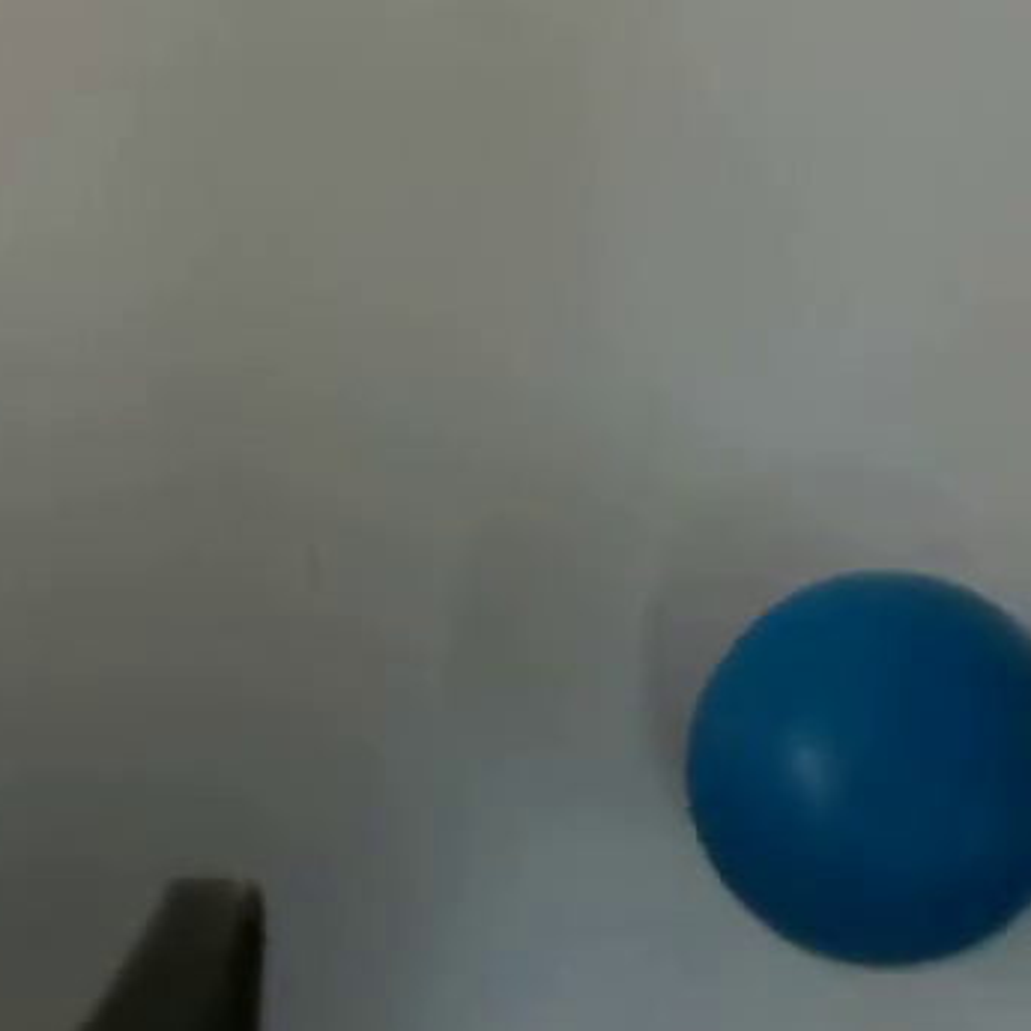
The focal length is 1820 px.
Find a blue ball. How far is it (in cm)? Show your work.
Location: (886, 733)
Edges: (747, 630), (1023, 907)
Apparent span = sqrt((1023 - 747)**2 + (907 - 630)**2) = 391 px
Physical span ~ 4.1 cm
Depth = focal length * physical span / apparent span = 1820 * 4.1 / 391 = 19.1 cm
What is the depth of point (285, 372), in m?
0.234
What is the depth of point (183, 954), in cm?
10.3
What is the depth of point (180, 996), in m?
0.098
